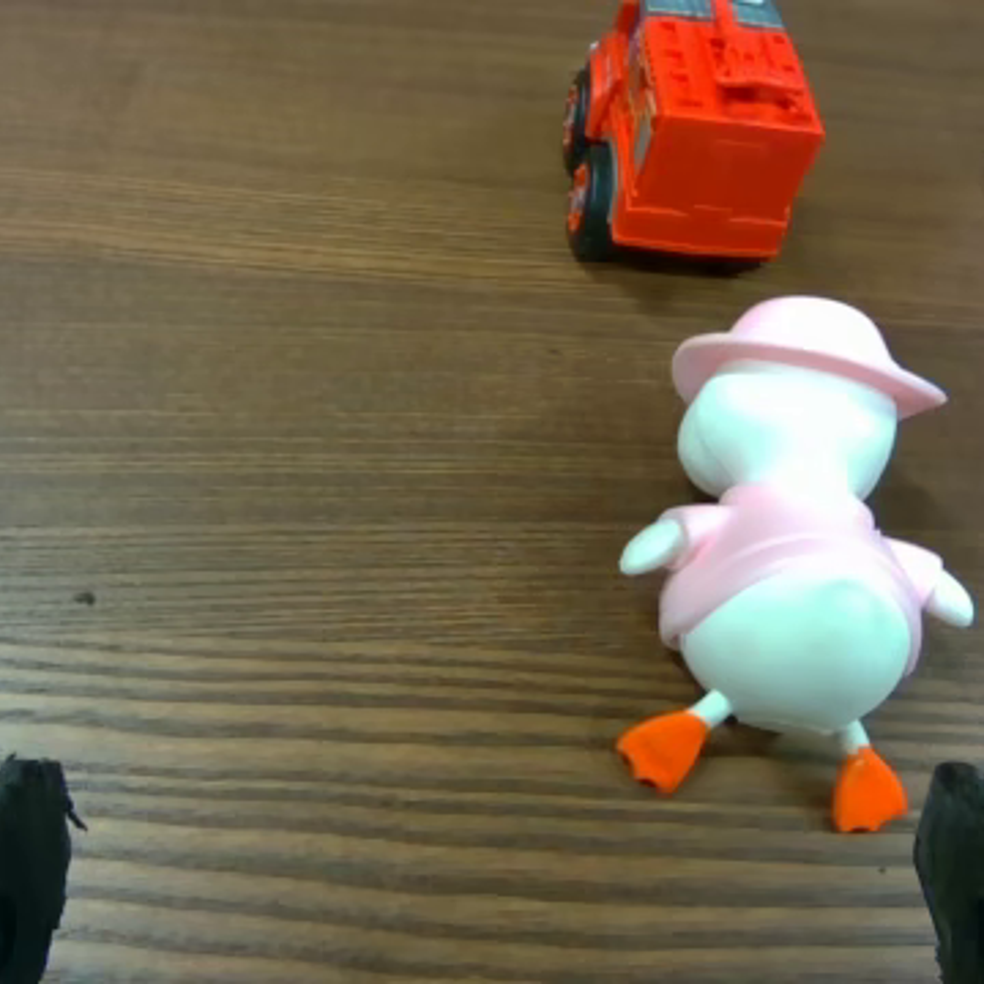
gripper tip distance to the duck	10.4cm
